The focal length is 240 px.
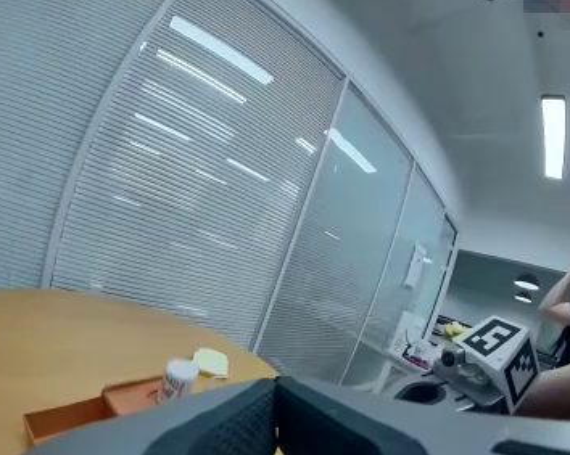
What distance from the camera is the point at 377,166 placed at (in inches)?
72.11

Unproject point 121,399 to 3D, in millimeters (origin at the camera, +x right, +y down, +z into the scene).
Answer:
(-252, 262, 270)

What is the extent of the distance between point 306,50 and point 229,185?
3.255 ft

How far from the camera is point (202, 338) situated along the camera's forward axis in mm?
771

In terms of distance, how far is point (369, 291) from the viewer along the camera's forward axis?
6.447 feet

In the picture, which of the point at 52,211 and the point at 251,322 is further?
the point at 251,322

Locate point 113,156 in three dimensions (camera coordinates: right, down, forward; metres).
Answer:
(-0.673, -0.298, 0.824)

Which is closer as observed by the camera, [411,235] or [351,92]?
[351,92]

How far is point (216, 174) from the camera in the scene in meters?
1.09

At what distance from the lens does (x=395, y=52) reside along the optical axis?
1911 millimetres

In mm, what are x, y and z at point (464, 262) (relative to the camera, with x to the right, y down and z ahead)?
(3746, 655, 4395)

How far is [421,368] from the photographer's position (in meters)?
1.20

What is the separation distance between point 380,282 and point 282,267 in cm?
114.2

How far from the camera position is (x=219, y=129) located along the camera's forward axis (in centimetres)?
108.1

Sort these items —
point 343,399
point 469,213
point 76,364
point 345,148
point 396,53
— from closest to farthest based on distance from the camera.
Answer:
point 343,399
point 76,364
point 345,148
point 396,53
point 469,213

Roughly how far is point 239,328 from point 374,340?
61.61 inches

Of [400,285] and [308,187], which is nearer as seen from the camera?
[308,187]

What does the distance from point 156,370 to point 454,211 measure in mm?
3760

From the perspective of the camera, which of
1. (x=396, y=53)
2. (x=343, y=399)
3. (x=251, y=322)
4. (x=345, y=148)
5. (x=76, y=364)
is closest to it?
(x=343, y=399)

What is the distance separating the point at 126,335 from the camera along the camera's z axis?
571mm

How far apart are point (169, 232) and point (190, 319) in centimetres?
44.0

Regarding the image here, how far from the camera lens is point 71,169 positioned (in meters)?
0.72

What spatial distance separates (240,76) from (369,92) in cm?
108.3
